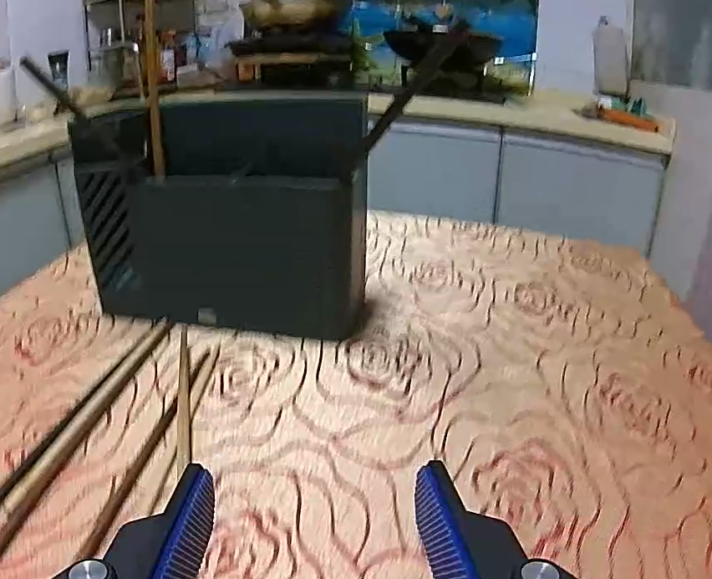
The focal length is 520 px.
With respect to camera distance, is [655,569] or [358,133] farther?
[358,133]

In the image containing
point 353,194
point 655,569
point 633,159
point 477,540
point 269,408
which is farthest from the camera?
point 633,159

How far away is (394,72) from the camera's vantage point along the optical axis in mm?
1576

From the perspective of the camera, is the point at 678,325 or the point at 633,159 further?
the point at 633,159

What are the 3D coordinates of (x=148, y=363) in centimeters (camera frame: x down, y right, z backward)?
(4.8, -14.0, -32.6)

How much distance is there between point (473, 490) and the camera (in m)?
0.235

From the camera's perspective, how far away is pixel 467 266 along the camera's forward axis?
0.485m

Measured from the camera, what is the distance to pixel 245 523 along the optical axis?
21.2 cm

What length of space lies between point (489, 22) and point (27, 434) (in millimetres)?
1621

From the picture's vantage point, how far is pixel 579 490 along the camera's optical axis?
0.764 ft

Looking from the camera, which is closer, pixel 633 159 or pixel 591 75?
pixel 633 159

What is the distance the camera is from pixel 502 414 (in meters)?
0.290

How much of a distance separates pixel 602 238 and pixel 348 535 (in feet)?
3.512

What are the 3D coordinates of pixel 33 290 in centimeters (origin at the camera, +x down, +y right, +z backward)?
(-0.7, -31.2, -43.2)

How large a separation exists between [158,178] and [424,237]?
0.982 ft

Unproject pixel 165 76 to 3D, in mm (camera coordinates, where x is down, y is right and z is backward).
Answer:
(-688, -580, -1451)

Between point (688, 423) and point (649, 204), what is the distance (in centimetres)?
90.7

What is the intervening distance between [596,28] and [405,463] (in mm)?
1596

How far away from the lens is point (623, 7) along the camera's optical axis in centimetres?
127.5

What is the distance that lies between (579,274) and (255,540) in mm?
410

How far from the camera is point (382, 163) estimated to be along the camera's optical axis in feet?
3.811

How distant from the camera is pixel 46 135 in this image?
808mm

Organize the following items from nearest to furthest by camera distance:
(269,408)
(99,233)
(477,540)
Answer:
1. (477,540)
2. (269,408)
3. (99,233)
